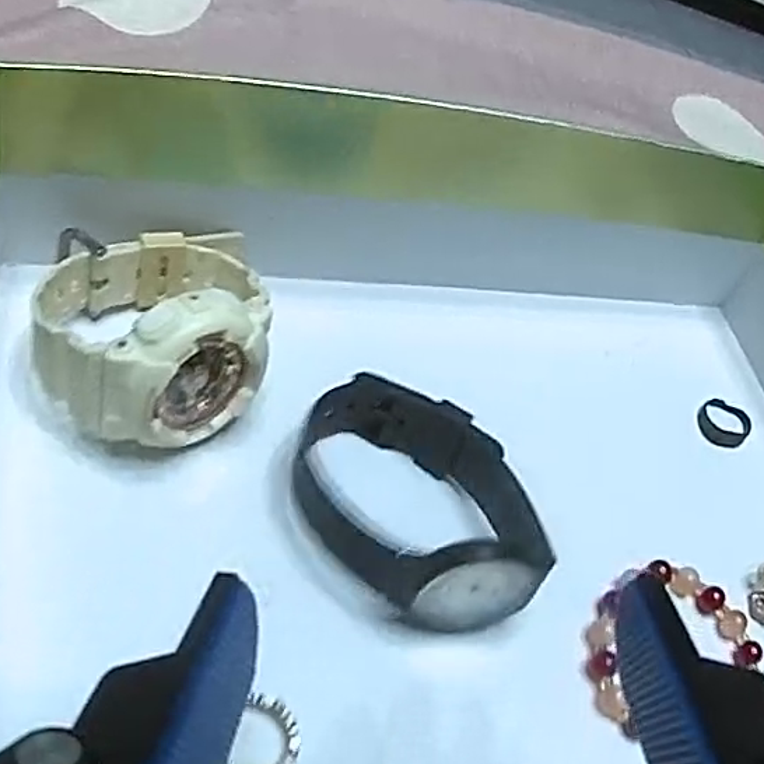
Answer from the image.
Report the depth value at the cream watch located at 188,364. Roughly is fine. 20 cm
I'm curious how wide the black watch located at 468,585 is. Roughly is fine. 8 cm
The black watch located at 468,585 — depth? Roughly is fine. 20 cm
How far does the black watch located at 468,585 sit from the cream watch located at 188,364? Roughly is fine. 9 cm
